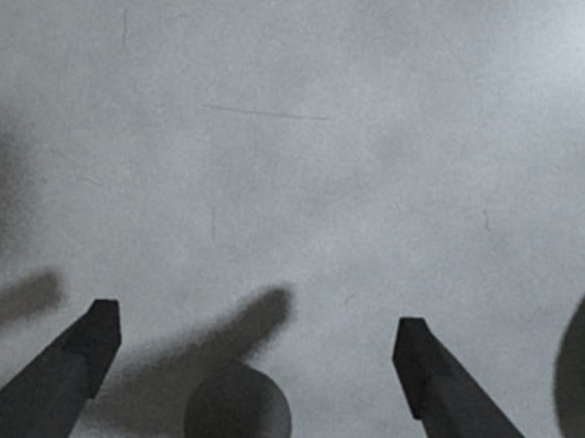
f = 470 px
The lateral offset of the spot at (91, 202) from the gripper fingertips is seven centimetres left.
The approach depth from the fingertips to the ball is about two centimetres.
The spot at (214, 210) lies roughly seven centimetres from the fingertips.
